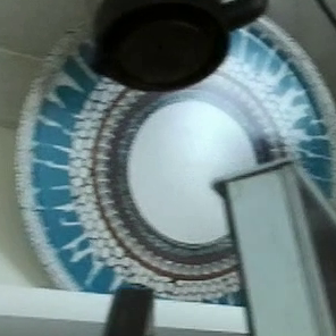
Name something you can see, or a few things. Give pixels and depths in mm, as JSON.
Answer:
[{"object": "blue patterned plate", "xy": [55, 157], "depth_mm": 899}]

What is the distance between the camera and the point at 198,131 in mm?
980

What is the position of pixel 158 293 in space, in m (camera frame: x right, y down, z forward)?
(-0.010, 0.142, 0.931)

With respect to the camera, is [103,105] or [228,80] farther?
[228,80]

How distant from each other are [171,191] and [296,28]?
0.881 ft

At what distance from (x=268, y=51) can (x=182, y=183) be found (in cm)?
19.6

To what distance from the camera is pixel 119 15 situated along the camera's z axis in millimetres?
758

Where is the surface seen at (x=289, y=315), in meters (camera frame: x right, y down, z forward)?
(0.045, 0.055, 0.306)

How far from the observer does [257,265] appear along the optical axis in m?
0.32

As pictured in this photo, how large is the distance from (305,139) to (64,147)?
308 millimetres

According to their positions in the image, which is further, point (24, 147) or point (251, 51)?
point (251, 51)

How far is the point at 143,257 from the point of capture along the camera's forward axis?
930 millimetres

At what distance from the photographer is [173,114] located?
96.7cm

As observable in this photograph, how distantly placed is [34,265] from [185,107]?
0.825 feet

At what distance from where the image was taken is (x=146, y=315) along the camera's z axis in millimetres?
145

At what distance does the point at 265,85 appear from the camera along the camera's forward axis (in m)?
1.01

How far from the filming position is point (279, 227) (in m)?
0.32
